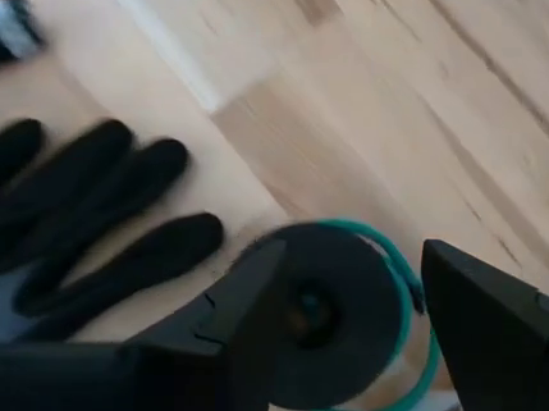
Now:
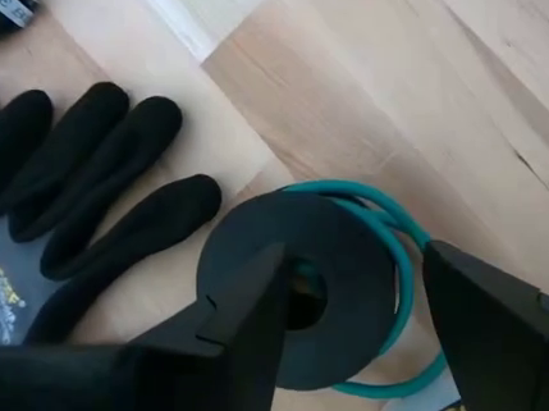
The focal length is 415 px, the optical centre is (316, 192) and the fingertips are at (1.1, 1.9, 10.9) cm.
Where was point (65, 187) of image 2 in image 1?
[45, 219]
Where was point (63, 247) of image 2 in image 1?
[42, 280]
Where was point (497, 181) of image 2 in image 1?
[457, 229]
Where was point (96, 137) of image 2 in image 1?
[100, 169]
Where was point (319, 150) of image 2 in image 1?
[313, 195]
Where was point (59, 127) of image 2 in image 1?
[56, 156]
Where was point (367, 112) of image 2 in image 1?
[354, 166]
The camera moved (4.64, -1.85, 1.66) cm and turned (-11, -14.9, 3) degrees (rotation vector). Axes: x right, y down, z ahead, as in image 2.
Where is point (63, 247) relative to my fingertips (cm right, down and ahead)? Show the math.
In image 1: (42, 280)
Lens distortion: small
With the camera's turn undone = (42, 280) rotated by (11, 14.9, -3) degrees = (183, 203)
Disparity in x = 183 − 63 = 120 px
Pixels from centre = 183 − 316 = -133 px
Depth = (focal length × move right − pixels from centre × move ahead) / disparity = (415 × 4.64 − (-133) × 1.66) / 120 = (1925.6 − (-220.78)) / 120 = 2146.38 / 120 = 17.9 cm
Right of the camera = (x − centre x) × depth / focal length = (63 − 316) × 17.9 / 415 = -10.9 cm
Down from the camera = (y − centre y) × depth / focal length = (247 − 192) × 17.9 / 415 = 2.4 cm
From the fingertips = (right, down, depth) − fingertips = (-10.9, 2.4, 17.9) − (1.1, 1.9, 10.9) = (-12.0, 0.5, 7.0) cm
If I closed now, would that point be between the fingertips? no
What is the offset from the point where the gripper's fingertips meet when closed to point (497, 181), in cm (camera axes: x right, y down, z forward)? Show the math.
In image 1: (457, 229)
Lens distortion: small
With the camera's turn undone = (457, 229) rotated by (11, 14.9, -3) degrees = (593, 137)
Disparity in x = 593 − 497 = 96 px
Pixels from centre = 593 − 316 = 277 px
Depth = (focal length × move right − pixels from centre × move ahead) / disparity = (415 × 4.64 − 277 × 1.66) / 96 = (1925.6 − 459.82) / 96 = 1465.78 / 96 = 15.3 cm
Right of the camera = (x − centre x) × depth / focal length = (497 − 316) × 15.3 / 415 = 6.7 cm
Down from the camera = (y − centre y) × depth / focal length = (181 − 192) × 15.3 / 415 = -0.4 cm
From the fingertips = (right, down, depth) − fingertips = (6.7, -0.4, 15.3) − (1.1, 1.9, 10.9) = (5.6, -2.3, 4.4) cm
If I closed now, would that point be between the fingertips? no
